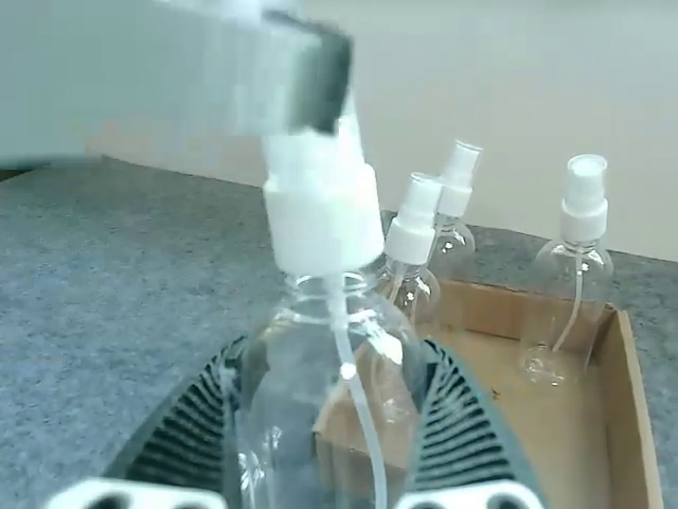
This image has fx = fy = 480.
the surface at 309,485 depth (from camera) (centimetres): 10.0
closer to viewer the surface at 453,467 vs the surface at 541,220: surface at 453,467
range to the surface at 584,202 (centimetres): 23.9
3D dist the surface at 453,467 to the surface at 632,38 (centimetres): 40.0
